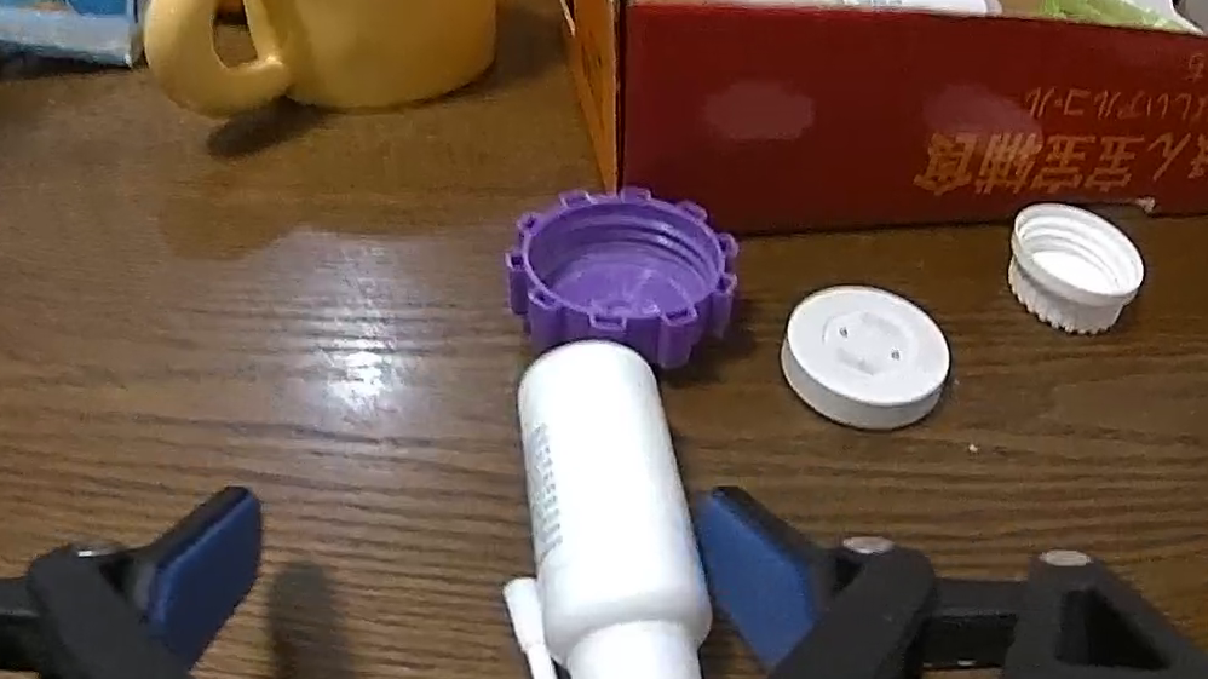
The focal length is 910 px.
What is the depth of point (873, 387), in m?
0.188
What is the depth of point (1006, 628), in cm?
8.5
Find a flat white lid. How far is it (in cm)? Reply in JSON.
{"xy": [866, 355], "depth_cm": 19.7}
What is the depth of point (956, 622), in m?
0.086
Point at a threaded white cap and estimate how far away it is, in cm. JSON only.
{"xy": [1075, 266], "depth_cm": 21.1}
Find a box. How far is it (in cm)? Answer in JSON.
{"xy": [970, 126], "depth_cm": 22.5}
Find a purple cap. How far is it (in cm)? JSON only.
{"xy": [626, 276], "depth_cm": 22.2}
